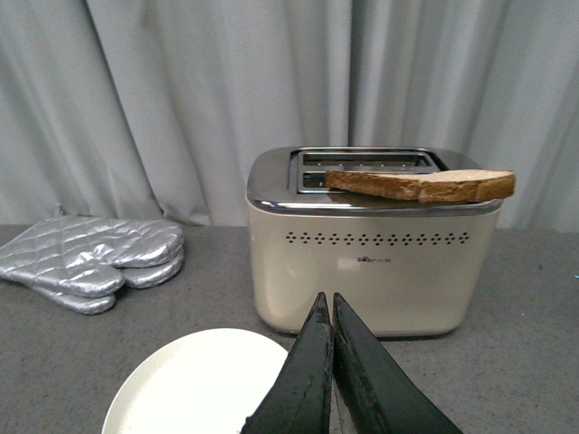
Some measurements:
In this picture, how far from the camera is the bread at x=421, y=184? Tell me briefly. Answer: In camera coordinates, the bread at x=421, y=184 has a depth of 24.8cm.
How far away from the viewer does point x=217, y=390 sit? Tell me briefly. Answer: Along the camera's viewing axis, point x=217, y=390 is 36.5cm out.
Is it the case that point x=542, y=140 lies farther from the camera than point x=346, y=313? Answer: Yep.
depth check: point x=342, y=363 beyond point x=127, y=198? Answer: Nope.
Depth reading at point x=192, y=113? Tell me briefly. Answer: The distance between the lens and point x=192, y=113 is 54.0cm.
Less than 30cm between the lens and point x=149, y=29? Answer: Nope.
